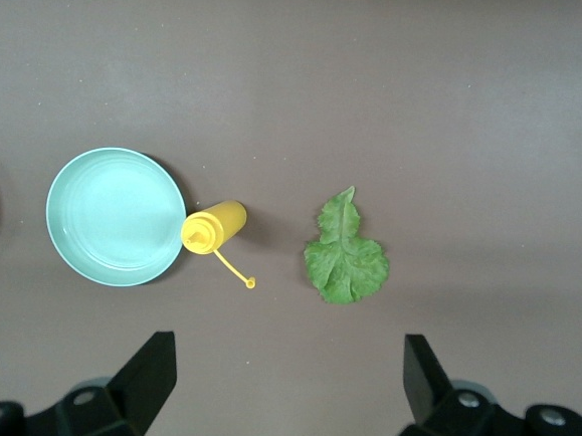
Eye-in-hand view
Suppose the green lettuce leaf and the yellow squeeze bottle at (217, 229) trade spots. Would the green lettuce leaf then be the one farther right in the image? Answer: no
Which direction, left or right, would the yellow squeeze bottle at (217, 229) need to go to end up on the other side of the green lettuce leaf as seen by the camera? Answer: right
